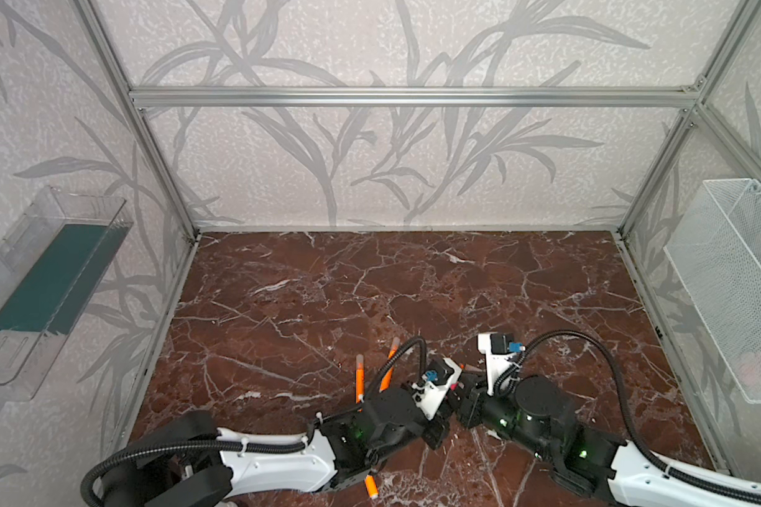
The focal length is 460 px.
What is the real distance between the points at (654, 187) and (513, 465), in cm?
76.5
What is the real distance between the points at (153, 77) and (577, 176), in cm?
100.6
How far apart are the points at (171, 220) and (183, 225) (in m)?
0.036
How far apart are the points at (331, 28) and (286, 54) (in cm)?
10.9
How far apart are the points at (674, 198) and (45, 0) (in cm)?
132.7
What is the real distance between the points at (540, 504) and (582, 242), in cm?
68.2
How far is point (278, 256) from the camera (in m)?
1.186
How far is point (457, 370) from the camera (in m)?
0.692
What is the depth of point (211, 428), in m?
0.478
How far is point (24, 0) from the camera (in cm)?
71.6
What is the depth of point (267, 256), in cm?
118.6
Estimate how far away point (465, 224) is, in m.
1.283
